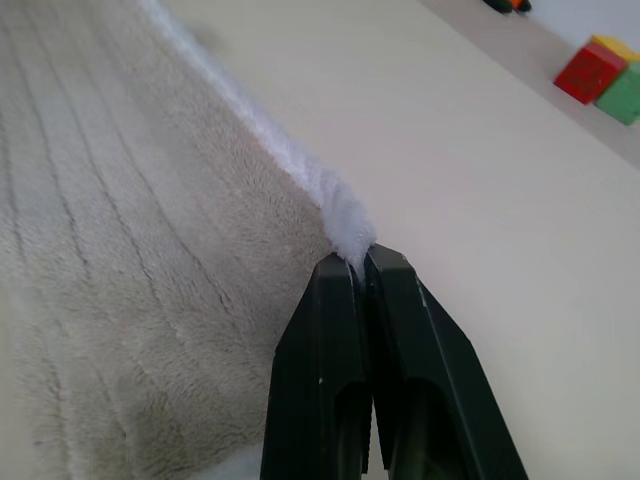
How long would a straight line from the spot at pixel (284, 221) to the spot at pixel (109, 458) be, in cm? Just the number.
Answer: 6.7
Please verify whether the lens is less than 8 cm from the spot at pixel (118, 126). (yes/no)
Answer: no
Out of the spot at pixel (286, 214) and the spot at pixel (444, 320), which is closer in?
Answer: spot at pixel (444, 320)
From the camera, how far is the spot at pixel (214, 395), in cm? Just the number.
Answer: 8.7
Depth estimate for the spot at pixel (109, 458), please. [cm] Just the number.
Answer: 8.0
